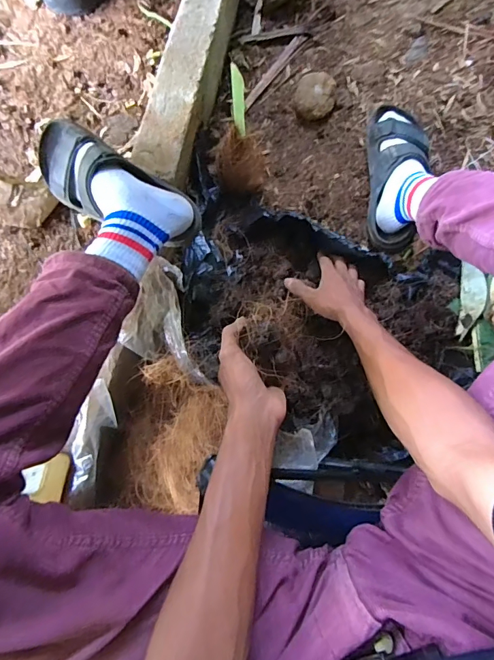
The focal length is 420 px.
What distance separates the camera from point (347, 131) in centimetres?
82.4

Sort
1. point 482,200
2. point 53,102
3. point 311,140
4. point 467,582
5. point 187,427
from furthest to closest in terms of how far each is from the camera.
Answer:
point 53,102 > point 311,140 > point 187,427 > point 482,200 > point 467,582

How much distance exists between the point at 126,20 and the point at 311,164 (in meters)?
0.582

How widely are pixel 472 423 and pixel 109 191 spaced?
0.500m

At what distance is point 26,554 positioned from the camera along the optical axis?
0.347m

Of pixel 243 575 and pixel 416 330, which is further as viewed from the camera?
pixel 416 330

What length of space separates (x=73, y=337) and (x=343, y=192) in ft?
1.897

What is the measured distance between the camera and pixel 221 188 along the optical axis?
31.16 inches

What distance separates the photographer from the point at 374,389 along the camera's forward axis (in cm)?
47.8

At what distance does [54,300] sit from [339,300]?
362 millimetres

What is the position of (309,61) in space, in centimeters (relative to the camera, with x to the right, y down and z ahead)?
(13.6, -57.7, 86.9)

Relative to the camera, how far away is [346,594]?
366 millimetres

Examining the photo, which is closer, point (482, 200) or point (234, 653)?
point (234, 653)

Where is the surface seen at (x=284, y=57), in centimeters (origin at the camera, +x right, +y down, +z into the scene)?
(8.3, -58.8, 87.3)

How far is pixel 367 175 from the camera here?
797 millimetres

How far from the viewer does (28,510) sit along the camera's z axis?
1.251ft

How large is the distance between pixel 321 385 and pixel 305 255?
26.7 cm

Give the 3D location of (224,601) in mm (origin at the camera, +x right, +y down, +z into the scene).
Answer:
(-18, 217, 354)

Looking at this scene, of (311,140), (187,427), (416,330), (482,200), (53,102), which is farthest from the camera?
(53,102)

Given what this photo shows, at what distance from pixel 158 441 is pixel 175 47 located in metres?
0.654

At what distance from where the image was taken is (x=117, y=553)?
37.8 cm

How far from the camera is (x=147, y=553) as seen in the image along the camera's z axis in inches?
15.35

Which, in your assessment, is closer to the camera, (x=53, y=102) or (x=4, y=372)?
(x=4, y=372)
